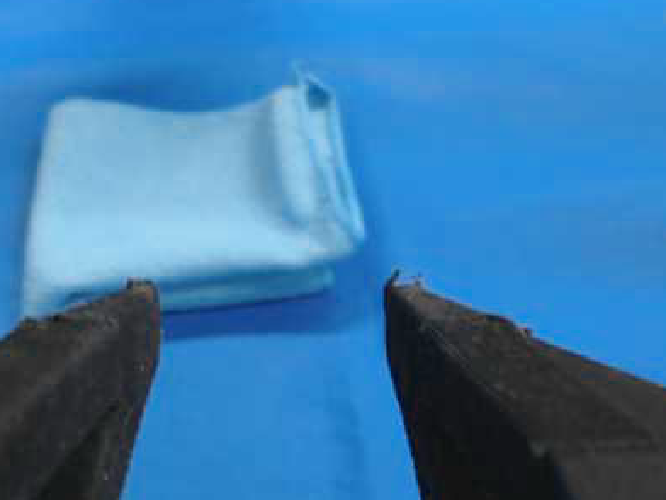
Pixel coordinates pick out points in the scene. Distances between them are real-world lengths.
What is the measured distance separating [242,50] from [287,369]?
0.282 metres

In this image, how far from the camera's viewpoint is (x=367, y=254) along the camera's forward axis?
52.2 cm

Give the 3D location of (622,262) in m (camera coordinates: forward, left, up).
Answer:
(0.517, -0.136, -0.006)

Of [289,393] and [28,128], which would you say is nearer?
[289,393]

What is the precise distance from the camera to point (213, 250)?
0.487 meters

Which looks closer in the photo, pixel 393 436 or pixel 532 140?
pixel 393 436

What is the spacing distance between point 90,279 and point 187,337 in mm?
50

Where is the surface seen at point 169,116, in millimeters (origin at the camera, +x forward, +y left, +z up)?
(593, 90, 74)

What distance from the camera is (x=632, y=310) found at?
1.613ft

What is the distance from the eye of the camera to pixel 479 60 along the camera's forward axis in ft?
2.184

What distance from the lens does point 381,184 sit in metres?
0.565

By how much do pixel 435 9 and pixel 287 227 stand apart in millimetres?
274

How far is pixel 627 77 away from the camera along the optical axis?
0.648 meters

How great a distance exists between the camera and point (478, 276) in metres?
0.509

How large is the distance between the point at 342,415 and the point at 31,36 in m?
0.380

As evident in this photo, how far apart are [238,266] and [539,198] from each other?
0.549 feet

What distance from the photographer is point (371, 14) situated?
0.711 m

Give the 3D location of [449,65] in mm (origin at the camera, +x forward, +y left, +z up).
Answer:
(660, -70, 111)

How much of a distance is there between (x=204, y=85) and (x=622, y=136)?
0.789ft

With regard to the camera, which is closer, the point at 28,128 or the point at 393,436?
the point at 393,436

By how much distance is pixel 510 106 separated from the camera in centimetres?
62.5
